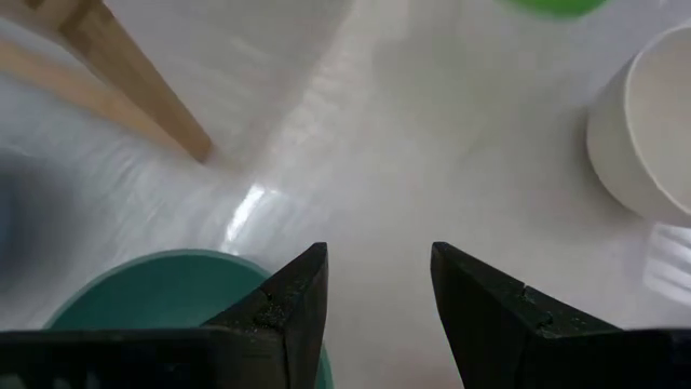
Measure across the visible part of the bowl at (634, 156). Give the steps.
True size ≈ 12.3 cm
Edge pixels: (638, 53), (638, 213)
Size in the image = 213 − 53 = 160 px
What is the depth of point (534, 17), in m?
0.336
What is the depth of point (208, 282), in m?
0.221
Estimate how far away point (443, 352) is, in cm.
27.0
